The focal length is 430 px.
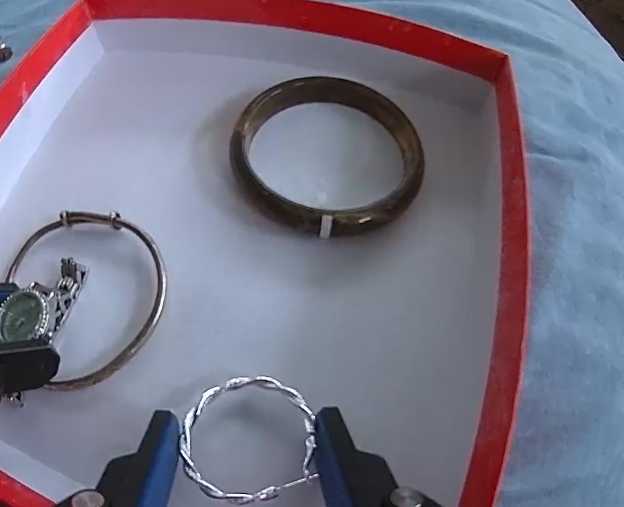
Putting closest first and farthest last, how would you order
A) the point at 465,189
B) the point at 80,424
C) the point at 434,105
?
the point at 80,424
the point at 465,189
the point at 434,105

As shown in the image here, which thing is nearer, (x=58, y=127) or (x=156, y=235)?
(x=156, y=235)

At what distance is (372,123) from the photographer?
6.98 inches

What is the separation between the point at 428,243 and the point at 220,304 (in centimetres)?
7.6

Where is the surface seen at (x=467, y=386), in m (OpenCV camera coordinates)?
(0.050, 0.039, 0.122)

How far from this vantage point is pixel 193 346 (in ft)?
0.410

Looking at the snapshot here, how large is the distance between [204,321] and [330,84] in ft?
0.376

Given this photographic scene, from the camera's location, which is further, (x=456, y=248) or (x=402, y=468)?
(x=456, y=248)

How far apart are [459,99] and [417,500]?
0.539 ft

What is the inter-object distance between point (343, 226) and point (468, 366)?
0.062 meters

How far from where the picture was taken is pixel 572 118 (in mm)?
205

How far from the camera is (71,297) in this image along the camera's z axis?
0.129 m

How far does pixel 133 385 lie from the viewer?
11.7cm

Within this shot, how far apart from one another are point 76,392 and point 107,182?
0.084m

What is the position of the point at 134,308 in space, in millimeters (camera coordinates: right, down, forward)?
(-58, 18, 129)

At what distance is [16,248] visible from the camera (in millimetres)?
137

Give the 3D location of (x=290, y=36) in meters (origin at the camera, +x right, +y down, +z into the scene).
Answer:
(-0.006, -0.101, 0.177)

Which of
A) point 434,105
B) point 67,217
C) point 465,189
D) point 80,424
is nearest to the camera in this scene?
point 80,424

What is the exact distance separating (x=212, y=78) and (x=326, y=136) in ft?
0.213

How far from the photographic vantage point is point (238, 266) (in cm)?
14.0

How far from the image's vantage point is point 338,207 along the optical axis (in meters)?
0.153

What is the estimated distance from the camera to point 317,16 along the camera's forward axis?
16.6 centimetres

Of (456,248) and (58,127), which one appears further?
(58,127)
